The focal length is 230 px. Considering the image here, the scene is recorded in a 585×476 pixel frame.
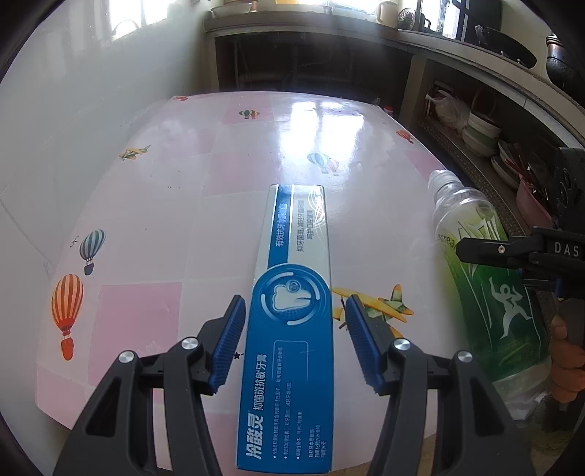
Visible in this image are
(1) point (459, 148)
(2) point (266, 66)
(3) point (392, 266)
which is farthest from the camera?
(2) point (266, 66)

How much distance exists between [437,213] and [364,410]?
0.167 metres

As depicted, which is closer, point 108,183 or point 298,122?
point 108,183

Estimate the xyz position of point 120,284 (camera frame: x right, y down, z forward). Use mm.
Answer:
(-156, 35, 158)

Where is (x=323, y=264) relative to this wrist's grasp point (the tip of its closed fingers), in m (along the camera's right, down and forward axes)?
(0.019, -0.023, 0.006)

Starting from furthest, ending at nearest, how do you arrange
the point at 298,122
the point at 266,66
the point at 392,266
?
the point at 266,66
the point at 298,122
the point at 392,266

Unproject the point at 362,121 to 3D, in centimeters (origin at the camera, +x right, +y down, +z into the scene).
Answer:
(13.5, -24.1, 37.2)

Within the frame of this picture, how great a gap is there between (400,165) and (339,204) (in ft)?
0.462

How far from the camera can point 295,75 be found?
3.708 ft

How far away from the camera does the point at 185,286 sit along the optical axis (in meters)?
0.163

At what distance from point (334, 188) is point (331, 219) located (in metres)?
0.050

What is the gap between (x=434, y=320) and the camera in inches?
5.86

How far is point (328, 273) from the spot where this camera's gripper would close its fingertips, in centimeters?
2.9

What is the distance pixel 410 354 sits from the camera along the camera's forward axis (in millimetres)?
67

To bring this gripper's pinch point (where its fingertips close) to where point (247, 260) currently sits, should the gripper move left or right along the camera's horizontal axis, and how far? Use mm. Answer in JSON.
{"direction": "left", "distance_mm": 36}

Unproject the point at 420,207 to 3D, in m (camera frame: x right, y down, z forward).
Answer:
(0.149, -0.046, 0.229)

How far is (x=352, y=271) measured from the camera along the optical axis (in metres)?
0.177

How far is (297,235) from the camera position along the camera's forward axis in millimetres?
150

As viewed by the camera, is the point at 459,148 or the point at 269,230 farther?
the point at 459,148

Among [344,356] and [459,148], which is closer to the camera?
[344,356]

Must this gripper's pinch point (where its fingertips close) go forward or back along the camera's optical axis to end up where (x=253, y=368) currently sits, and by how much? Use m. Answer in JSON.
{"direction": "back", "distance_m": 0.032}

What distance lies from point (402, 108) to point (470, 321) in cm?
115.8

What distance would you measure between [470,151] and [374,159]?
71.2 centimetres

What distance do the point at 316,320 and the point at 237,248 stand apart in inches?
3.97

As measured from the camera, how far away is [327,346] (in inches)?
4.16

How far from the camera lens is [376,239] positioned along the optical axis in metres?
0.197

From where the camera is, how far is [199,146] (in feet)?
0.966
